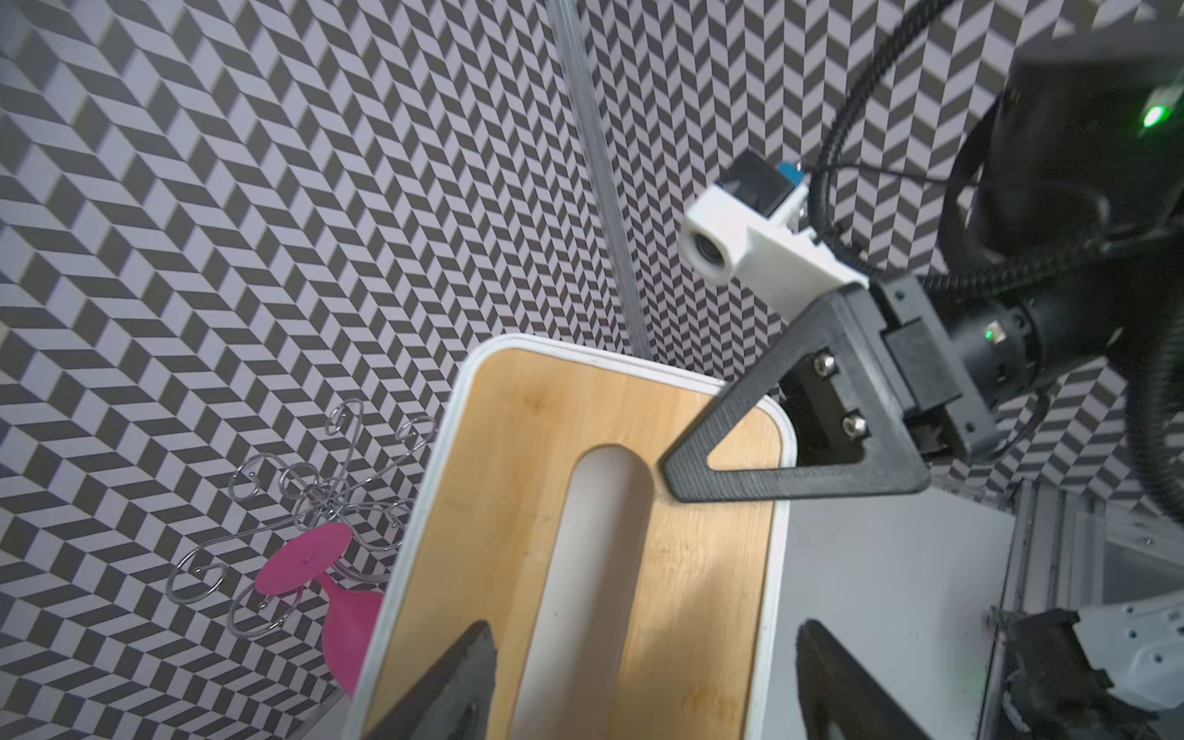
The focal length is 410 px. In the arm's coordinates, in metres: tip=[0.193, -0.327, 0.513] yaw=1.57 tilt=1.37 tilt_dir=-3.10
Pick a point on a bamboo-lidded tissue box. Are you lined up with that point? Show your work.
Bamboo-lidded tissue box: pixel (705, 577)
Spot straight below the gripper: (647, 686)
Error right in the picture ≈ 0.021 m
Error up in the picture ≈ 0.021 m
Picture right, in the arm's axes = (cos(yaw), sin(yaw)) = (cos(1.57), sin(1.57)) = (0.001, 1.000)
Picture up, in the arm's axes = (-sin(yaw), cos(yaw)) = (-1.000, 0.001)
Move = error right × picture right + error up × picture up = 0.021 × (0.001, 1.000) + 0.021 × (-1.000, 0.001) = (-0.021, 0.021) m
New position = tip + move = (0.193, -0.327) + (-0.021, 0.021) = (0.172, -0.306) m
Length of the move = √((-0.021)² + 0.021²) = 0.030 m
Lined up (within 0.02 m)? 0.030 ≥ 0.02, so no
